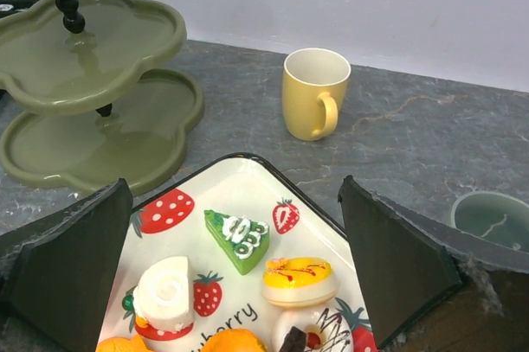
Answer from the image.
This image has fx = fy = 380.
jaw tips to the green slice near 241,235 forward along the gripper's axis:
0.081 metres.
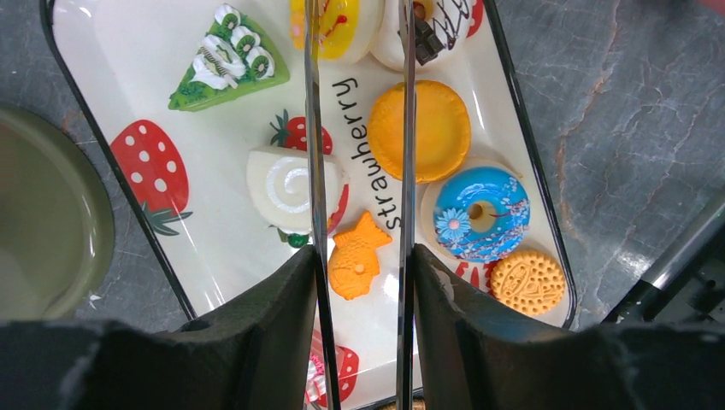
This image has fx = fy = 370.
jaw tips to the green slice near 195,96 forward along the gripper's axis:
0.109 metres.
